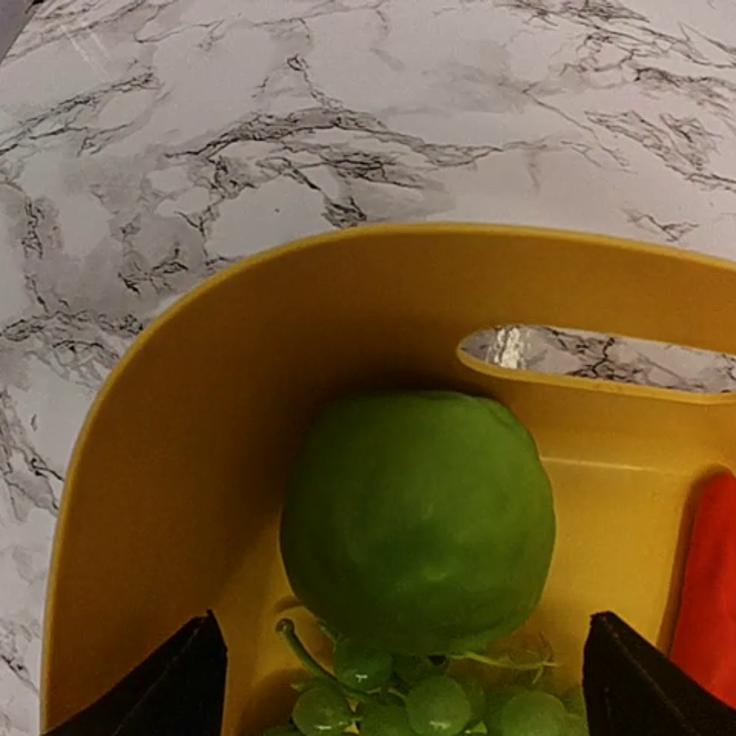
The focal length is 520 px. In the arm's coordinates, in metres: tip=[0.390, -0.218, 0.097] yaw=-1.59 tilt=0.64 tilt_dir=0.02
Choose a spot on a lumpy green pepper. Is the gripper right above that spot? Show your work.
Lumpy green pepper: pixel (420, 514)
Where the gripper would land: (404, 628)
Error right in the image: about 0.004 m
Error up in the image: about 0.027 m
Image right, in the arm's axes = (cos(yaw), sin(yaw)) = (cos(-1.59), sin(-1.59)) = (-0.019, -1.000)
Image up, in the arm's axes = (-sin(yaw), cos(yaw)) = (1.000, -0.019)
Move = error right * image right + error up * image up = 0.004 * (-0.019, -1.000) + 0.027 * (1.000, -0.019) = (0.027, -0.005) m
Target = tip + move = (0.390, -0.218) + (0.027, -0.005) = (0.417, -0.223) m
Length of the move = sqrt(0.027^2 + (-0.005)^2) = 0.027 m
Lined up (within 0.02 m)? 0.027 >= 0.02, so no
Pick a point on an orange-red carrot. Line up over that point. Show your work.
Orange-red carrot: pixel (713, 635)
Where the gripper would land: (404, 628)
Error right in the image: about 0.108 m
Error up in the image: about -0.027 m
Image right, in the arm's axes = (cos(yaw), sin(yaw)) = (cos(-1.59), sin(-1.59)) = (-0.019, -1.000)
Image up, in the arm's axes = (-sin(yaw), cos(yaw)) = (1.000, -0.019)
Move = error right * image right + error up * image up = 0.108 * (-0.019, -1.000) + (-0.027) * (1.000, -0.019) = (-0.029, -0.107) m
Target = tip + move = (0.390, -0.218) + (-0.029, -0.107) = (0.361, -0.325) m
Length of the move = sqrt((-0.029)^2 + (-0.107)^2) = 0.111 m
Lined up before the move (within 0.02 m)? 0.111 >= 0.02, so no
